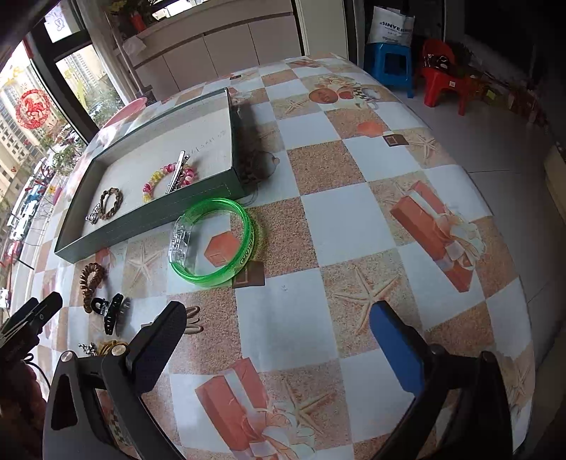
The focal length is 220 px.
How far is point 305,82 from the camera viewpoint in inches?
11.46

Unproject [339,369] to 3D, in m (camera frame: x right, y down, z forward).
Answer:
(0.040, 0.082, 0.119)

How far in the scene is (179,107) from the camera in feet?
0.90

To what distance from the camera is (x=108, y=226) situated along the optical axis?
17.7cm

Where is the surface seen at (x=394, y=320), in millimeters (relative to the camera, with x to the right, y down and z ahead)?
(54, 36, 84)

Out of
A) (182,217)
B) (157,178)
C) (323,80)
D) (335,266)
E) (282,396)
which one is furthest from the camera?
(323,80)

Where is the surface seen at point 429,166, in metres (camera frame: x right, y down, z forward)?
(0.154, -0.076, 0.170)

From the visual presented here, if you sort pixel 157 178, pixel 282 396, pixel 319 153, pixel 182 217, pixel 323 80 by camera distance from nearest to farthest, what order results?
1. pixel 282 396
2. pixel 182 217
3. pixel 319 153
4. pixel 157 178
5. pixel 323 80

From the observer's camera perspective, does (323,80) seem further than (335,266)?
Yes

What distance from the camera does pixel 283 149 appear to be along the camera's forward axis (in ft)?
0.72

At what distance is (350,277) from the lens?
5.73 inches

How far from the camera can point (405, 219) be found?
0.15 m

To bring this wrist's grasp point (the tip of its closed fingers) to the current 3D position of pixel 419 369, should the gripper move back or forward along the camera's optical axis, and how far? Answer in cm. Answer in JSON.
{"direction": "back", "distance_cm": 7.4}

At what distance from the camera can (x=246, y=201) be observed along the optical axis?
194 mm

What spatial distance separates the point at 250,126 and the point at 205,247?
0.17 m

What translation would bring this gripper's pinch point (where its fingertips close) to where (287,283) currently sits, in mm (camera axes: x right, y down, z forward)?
(6, -7, 24)

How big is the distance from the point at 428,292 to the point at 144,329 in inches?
6.82

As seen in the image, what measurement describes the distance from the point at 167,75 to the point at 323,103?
1435mm

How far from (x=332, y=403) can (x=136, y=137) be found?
0.44 m

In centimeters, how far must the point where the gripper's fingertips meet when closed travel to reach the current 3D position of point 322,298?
3.3

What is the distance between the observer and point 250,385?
0.12m

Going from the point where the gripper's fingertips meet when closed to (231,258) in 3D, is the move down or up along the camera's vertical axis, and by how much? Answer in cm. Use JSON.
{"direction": "up", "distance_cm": 2.4}

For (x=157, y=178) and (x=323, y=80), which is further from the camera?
(x=323, y=80)

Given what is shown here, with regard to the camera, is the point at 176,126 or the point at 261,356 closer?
the point at 261,356

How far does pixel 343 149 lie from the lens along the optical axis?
203 millimetres

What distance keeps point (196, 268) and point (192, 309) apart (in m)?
0.04

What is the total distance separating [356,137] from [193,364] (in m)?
0.26
